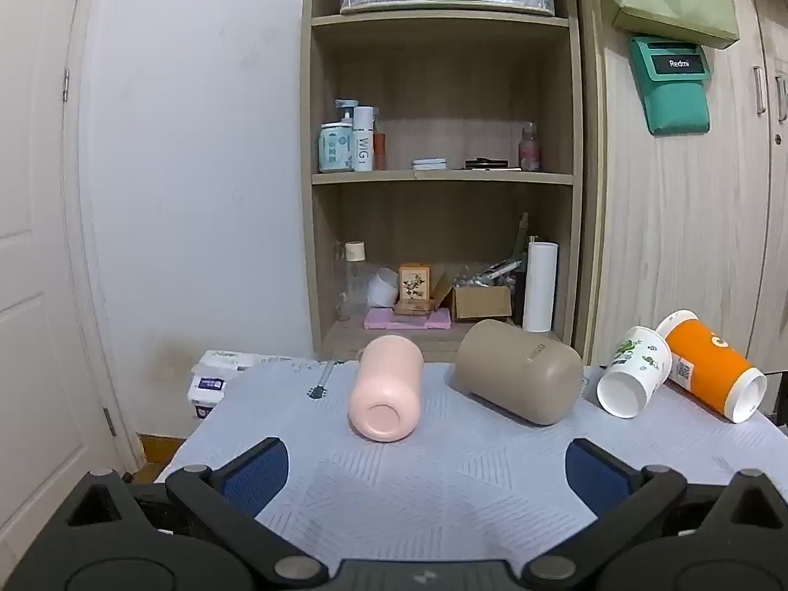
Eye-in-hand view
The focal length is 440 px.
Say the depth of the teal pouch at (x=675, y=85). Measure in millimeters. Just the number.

533

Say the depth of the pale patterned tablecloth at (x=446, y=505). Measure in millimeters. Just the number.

288

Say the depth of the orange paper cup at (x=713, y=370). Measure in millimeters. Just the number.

380

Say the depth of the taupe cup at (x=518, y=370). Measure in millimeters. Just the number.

366

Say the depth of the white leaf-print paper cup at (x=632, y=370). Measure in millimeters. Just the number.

373

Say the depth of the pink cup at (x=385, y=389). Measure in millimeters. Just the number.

343

